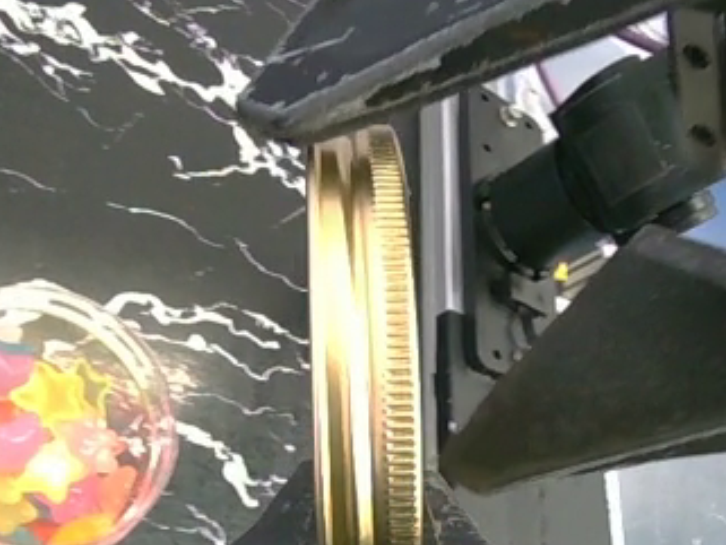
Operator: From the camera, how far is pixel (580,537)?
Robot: 46.4 cm.
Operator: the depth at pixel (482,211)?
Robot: It's roughly 50.9 cm from the lens.
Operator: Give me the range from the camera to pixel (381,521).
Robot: I'd estimate 10.1 cm.
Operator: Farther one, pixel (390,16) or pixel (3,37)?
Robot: I'd go with pixel (3,37).
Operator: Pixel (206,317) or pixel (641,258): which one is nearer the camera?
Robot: The closer one is pixel (641,258).
